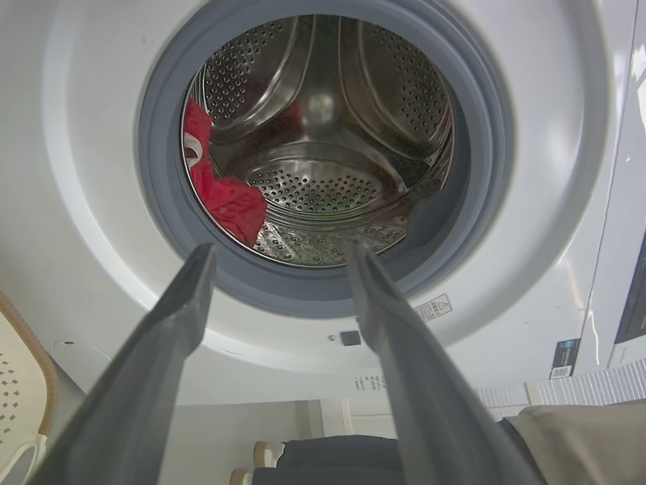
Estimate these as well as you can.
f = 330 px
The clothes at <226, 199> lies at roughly 20 inches from the camera.
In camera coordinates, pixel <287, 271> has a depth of 18 inches.
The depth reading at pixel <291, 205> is 31 inches.
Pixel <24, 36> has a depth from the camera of 9 inches.
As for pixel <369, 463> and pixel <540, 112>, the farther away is pixel <369, 463>.
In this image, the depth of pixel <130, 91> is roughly 11 inches.
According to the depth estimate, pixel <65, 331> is 17 inches from the camera.
